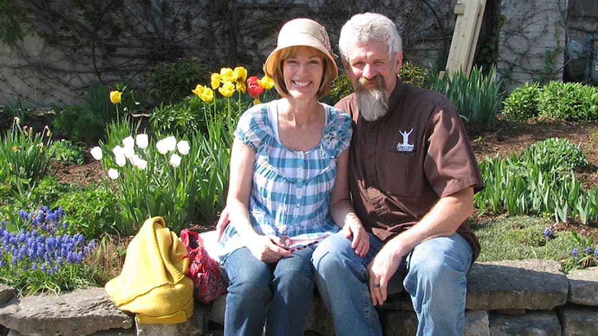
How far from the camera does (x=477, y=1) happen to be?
20.9 feet

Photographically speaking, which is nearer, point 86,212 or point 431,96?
point 431,96

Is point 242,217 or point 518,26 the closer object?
point 242,217

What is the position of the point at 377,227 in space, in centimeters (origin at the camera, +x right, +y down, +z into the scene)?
(30, 23, 242)

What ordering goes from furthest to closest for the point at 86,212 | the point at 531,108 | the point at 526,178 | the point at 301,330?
the point at 531,108 > the point at 526,178 > the point at 86,212 > the point at 301,330

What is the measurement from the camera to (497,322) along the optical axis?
2.52 meters

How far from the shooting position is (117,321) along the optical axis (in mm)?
2383

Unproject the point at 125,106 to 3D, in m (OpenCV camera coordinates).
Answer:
(-1.58, -0.56, 5.71)

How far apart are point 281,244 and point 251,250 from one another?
0.37ft

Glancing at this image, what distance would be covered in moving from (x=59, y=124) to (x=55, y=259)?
109 inches

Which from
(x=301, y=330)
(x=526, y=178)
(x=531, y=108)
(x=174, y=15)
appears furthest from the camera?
(x=174, y=15)

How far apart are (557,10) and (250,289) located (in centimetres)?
655

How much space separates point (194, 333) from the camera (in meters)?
2.37

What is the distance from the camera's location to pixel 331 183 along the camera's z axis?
2479mm

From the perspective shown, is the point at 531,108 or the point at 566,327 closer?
the point at 566,327

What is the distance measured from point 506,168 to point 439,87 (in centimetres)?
169

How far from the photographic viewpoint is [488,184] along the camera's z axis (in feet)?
11.3

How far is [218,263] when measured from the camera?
7.86 ft

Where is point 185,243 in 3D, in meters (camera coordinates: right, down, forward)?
(-0.45, 0.30, 2.48)

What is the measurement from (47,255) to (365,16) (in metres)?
1.62

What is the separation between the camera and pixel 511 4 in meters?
7.36

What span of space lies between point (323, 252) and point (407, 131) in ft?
1.82

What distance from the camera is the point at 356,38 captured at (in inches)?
91.0
